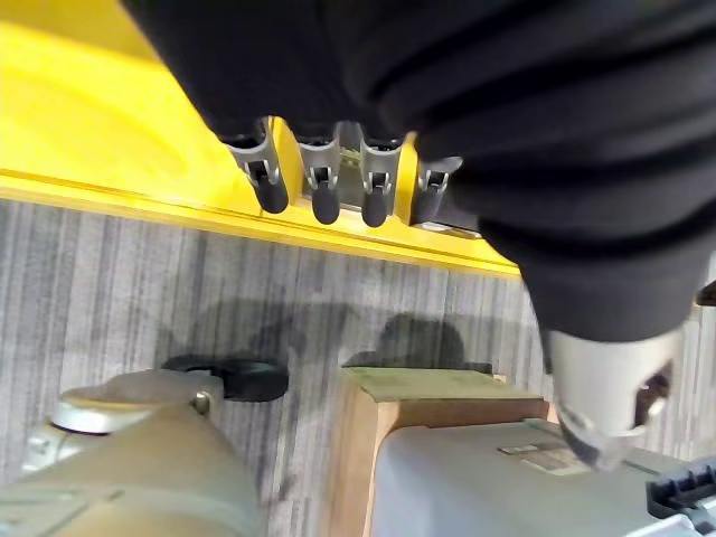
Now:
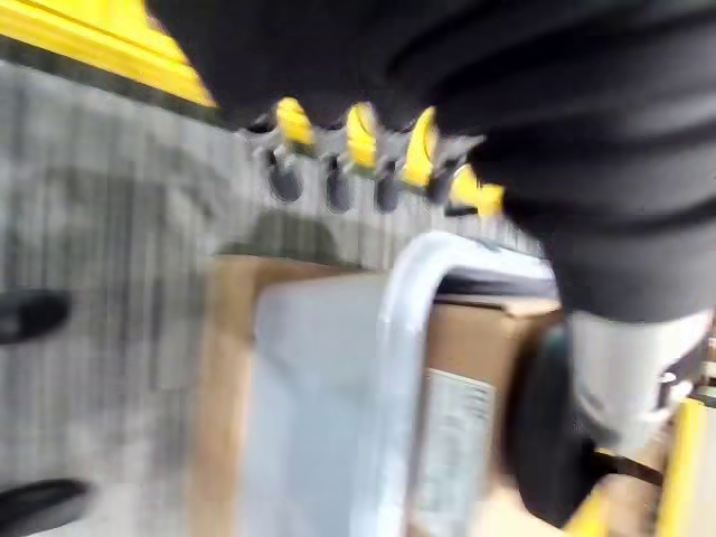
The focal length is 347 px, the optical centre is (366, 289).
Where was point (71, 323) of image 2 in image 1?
[227, 429]
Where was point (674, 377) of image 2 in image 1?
on the gripper
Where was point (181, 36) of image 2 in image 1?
on the gripper
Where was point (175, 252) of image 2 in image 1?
[311, 364]
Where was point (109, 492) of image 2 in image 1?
out of view
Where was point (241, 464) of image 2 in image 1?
out of view
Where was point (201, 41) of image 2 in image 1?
on the gripper
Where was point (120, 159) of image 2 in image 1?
[272, 287]
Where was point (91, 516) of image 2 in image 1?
out of view
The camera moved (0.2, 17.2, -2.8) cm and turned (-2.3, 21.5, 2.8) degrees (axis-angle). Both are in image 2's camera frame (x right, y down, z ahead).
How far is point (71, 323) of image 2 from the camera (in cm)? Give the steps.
In image 1: (227, 429)
Lens distortion: small
Without the rotation = (227, 429) rotated by (2.3, -21.5, -2.8) degrees = (53, 460)
Disparity in y = 460 - 323 = 137 px
Pixels from centre = 460 - 289 = 171 px
Depth = (focal length · move down - pixels from centre · move ahead) / disparity = (347 · 17.2 - 171 · (-2.8)) / 137 = (5968.4 - (-478.8)) / 137 = 6447.2 / 137 = 47.1 cm
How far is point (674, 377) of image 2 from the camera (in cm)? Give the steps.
In image 1: it moves with the camera, so can't triangulate
Depth by eye ≈ 6.5 cm
